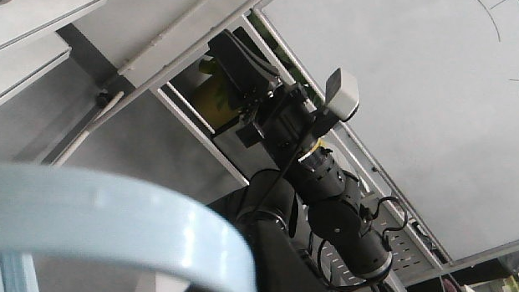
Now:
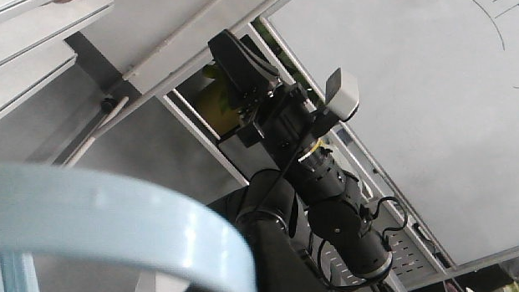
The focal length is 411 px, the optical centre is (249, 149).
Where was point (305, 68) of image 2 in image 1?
[301, 62]
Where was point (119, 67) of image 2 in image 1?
[114, 61]
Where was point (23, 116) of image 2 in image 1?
[16, 110]
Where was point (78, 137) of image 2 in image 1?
[72, 132]
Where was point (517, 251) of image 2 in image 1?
[514, 246]
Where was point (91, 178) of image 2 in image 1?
on the gripper
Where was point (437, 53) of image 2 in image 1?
[433, 45]
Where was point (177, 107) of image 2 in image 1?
[172, 101]
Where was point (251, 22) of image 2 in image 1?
[247, 15]
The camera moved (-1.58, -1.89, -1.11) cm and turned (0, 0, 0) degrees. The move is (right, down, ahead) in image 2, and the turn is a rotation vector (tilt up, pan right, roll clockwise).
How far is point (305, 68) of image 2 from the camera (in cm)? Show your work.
Match in image 1: (301, 62)
Lens distortion: small
Corrected for the turn = (301, 62) rotated by (0, 0, 0) degrees = (301, 62)
Disparity in y = 62 - 68 = -6 px, too small to triangulate
Depth ≈ 120.3 cm
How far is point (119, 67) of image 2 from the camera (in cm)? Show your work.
Match in image 1: (114, 61)
Lens distortion: small
Corrected for the turn = (114, 61) rotated by (0, 0, 0) degrees = (114, 61)
Disparity in y = 61 - 67 = -6 px, too small to triangulate
Depth ≈ 163.7 cm
